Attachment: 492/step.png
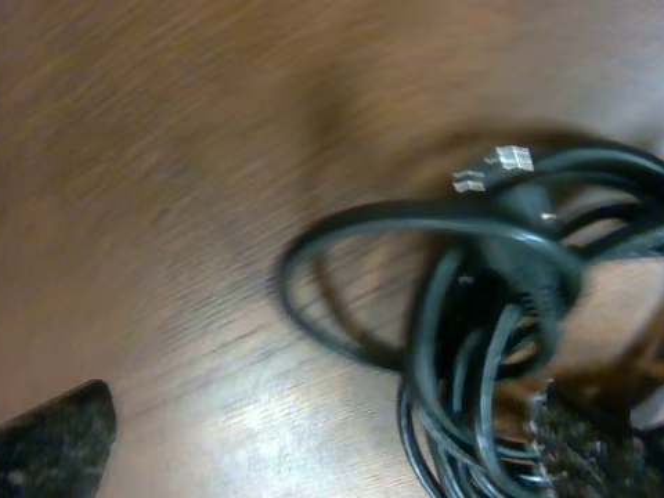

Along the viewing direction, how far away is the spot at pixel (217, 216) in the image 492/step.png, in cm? 14.6
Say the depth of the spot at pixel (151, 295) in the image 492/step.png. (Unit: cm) 16.1
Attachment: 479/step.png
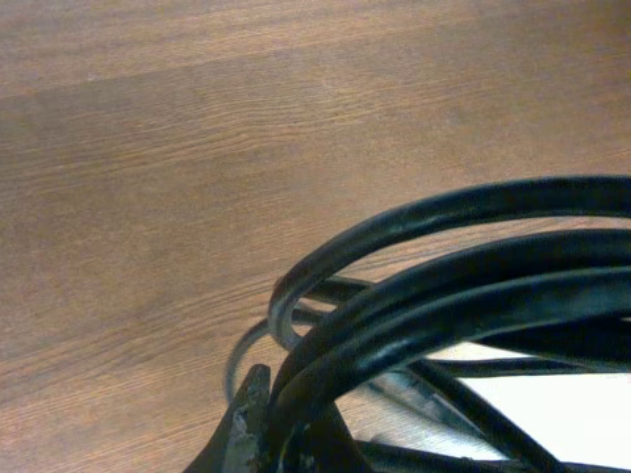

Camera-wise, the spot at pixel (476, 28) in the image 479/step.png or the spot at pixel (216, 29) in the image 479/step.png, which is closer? spot at pixel (216, 29) in the image 479/step.png
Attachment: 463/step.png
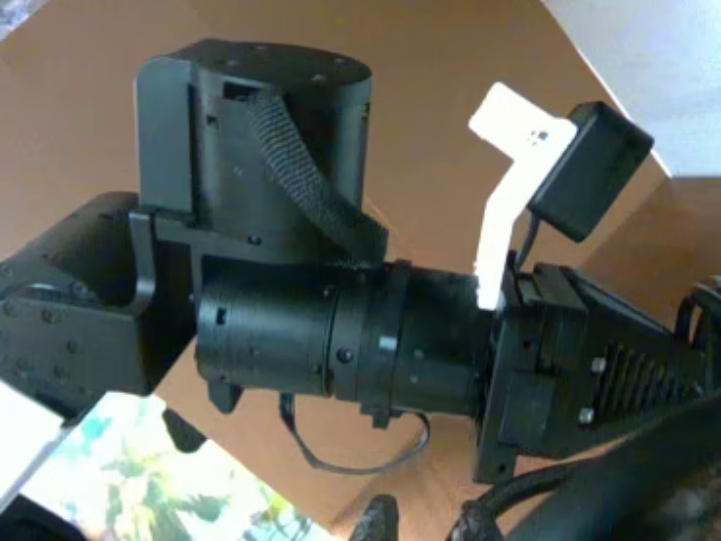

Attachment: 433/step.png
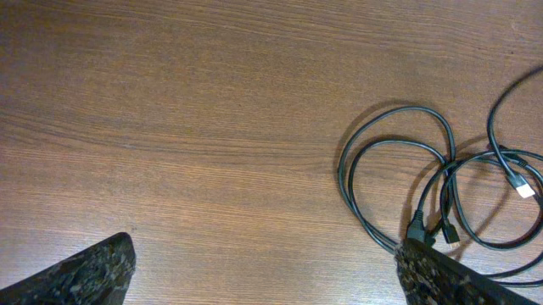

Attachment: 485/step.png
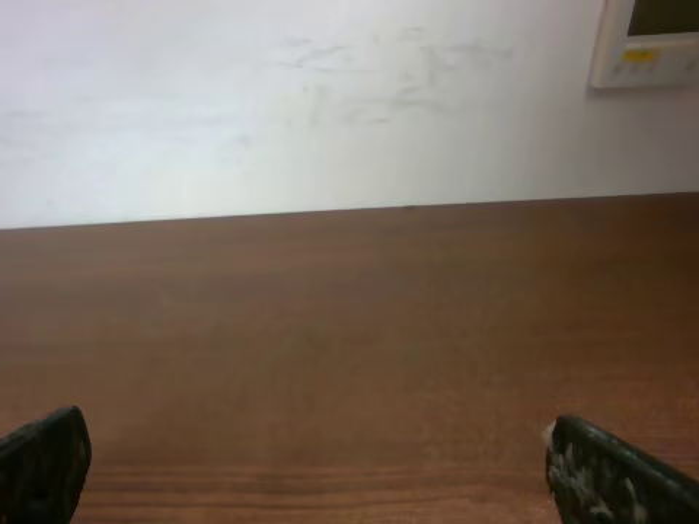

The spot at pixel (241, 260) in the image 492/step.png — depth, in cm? 15.2
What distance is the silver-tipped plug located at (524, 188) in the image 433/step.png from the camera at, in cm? 35.5
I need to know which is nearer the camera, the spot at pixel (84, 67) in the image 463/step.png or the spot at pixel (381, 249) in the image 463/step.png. spot at pixel (381, 249) in the image 463/step.png
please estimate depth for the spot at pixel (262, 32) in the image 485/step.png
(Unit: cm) 52.2
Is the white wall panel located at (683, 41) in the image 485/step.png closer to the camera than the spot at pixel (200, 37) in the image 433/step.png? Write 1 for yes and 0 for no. 0
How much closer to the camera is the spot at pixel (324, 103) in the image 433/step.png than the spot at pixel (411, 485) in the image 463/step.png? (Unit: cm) 55.4
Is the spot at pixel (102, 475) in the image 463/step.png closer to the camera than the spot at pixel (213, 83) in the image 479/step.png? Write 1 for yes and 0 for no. 0
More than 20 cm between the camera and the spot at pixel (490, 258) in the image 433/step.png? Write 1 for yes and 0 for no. 1
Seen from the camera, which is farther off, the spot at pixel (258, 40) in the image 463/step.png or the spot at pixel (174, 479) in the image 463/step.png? spot at pixel (174, 479) in the image 463/step.png
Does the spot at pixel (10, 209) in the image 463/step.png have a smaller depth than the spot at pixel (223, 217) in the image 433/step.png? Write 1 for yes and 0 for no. 0
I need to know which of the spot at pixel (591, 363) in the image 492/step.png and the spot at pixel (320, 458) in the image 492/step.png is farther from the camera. spot at pixel (320, 458) in the image 492/step.png
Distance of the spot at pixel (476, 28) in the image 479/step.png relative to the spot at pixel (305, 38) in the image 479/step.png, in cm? 21.4
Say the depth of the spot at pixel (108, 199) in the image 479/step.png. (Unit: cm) 37.9
